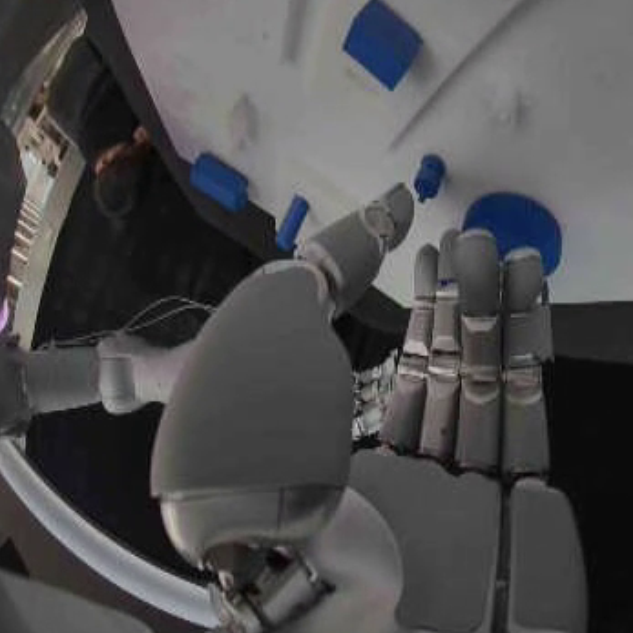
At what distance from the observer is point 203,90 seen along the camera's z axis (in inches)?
5.76

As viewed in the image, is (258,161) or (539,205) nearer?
(539,205)

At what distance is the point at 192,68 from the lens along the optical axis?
12.7 cm

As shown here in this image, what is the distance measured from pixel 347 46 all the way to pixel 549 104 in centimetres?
7.3

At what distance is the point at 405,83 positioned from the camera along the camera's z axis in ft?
0.250

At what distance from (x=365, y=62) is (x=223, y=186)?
21.8 cm

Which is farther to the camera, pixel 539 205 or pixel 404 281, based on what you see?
pixel 404 281

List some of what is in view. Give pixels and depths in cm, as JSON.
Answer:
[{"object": "small blue peg", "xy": [429, 174], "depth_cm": 10.3}, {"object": "round blue disc", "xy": [515, 225], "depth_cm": 9.6}]

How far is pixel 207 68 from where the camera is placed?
0.124 meters

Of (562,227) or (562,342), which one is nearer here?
(562,227)

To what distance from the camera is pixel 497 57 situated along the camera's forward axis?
0.162 feet

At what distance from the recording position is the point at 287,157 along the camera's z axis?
0.180m

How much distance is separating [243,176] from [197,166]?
5.1cm

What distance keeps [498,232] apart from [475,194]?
2.1 cm

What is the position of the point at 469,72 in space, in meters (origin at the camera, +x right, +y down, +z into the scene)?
(0.051, -0.072, 0.060)

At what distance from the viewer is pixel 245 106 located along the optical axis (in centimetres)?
14.6

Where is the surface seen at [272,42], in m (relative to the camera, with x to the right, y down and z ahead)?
(-0.026, -0.102, 0.090)

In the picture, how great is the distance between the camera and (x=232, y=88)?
0.448 feet
